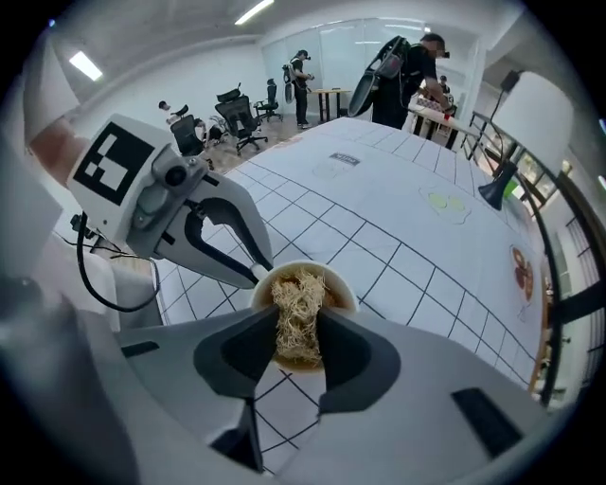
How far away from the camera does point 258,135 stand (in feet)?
9.21

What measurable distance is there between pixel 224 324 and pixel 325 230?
0.21m

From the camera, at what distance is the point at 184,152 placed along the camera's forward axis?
70.35 inches

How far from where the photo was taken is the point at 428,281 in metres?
0.17

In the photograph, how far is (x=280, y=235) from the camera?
25.5 centimetres

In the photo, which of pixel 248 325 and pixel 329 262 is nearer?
pixel 248 325

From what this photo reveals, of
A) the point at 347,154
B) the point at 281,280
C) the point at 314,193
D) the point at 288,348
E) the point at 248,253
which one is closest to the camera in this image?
the point at 288,348

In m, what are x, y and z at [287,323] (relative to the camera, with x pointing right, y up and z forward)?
(-0.009, -0.061, 0.093)

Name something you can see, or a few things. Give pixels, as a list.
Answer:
- cup (336, 281)

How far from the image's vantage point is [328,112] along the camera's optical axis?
261.6 centimetres

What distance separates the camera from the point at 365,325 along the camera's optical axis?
0.06 metres

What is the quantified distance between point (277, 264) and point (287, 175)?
0.25 meters

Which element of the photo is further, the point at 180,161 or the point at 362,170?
the point at 362,170

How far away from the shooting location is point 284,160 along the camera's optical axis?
0.41 m

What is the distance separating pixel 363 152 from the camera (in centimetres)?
38.0

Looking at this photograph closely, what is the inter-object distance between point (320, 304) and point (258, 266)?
0.228ft

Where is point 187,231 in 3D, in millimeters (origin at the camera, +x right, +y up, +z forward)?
(-102, 6, 110)

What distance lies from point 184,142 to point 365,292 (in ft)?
9.81
